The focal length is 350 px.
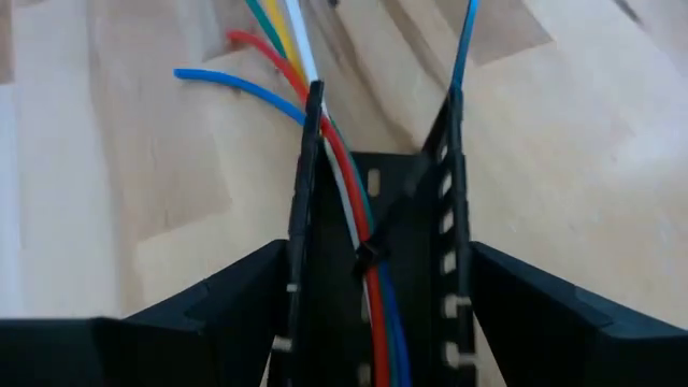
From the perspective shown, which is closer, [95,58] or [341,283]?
[341,283]

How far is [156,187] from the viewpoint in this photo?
153 millimetres

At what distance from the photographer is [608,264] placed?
135mm

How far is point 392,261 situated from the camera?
13.4 cm

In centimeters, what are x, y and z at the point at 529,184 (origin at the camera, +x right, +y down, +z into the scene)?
(7.8, -0.5, 14.9)

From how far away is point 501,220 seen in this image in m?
0.143

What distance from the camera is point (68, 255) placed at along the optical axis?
0.469 feet

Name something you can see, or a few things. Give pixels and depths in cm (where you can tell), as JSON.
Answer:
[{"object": "thin coloured cables", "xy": [360, 231]}, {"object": "long black slotted bar", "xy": [335, 312], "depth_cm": 12.8}]

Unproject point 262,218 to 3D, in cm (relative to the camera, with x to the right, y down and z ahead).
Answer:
(-3.5, 0.9, 14.7)

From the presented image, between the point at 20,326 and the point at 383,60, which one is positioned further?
the point at 383,60

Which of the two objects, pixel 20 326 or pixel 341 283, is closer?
pixel 20 326

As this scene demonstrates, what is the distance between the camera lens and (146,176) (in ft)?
0.509

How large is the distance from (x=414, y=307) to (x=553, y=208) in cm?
7.3

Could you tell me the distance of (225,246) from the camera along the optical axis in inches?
5.62

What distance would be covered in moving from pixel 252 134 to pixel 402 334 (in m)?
0.108

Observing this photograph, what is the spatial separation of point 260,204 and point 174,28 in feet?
0.383

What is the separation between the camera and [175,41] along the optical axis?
184 millimetres

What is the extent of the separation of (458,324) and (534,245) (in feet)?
0.227
